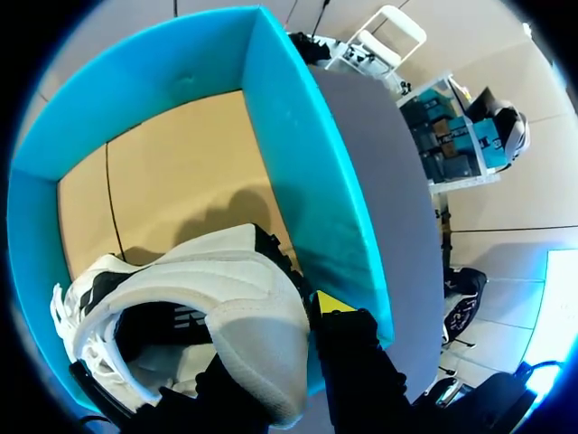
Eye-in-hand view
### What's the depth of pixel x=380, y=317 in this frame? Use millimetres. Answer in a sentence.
Along the camera's viewing axis, pixel x=380, y=317 is 104 mm out.

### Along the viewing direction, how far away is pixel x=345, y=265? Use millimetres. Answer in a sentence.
From the viewpoint of this photo, pixel x=345, y=265 is 126 mm away.

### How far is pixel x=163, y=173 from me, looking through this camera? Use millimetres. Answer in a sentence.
Pixel x=163, y=173 sits 173 mm from the camera.

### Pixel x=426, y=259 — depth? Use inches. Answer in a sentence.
Pixel x=426, y=259 appears at a camera distance of 12.7 in.

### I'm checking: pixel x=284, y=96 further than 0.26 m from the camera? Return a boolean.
false

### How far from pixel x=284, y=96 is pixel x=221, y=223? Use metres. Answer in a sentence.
The distance separating pixel x=221, y=223 and pixel x=284, y=96 is roughly 0.145 m.

